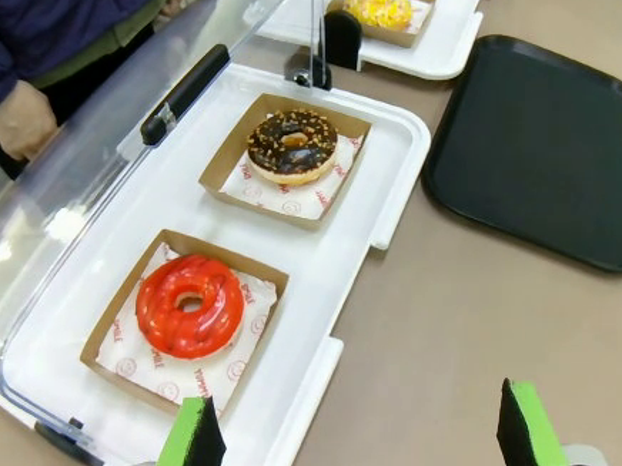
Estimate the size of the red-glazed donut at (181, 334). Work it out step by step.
Physical size ≈ 9.1 cm
Opposite edges: (141, 331), (238, 283)
Size in pixels = √((238 − 141)² + (331 − 283)²) = 108 px
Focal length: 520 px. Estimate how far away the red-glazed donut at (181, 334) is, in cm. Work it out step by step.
Depth = focal length × physical size / size in pixels = 520 × 9.1 / 108 = 43.8 cm
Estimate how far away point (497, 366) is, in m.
0.42
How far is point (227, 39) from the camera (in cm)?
36.8
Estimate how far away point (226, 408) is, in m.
0.39
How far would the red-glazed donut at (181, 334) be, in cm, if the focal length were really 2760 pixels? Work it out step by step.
Depth = focal length × physical size / size in pixels = 2760 × 9.1 / 108 = 232.6 cm
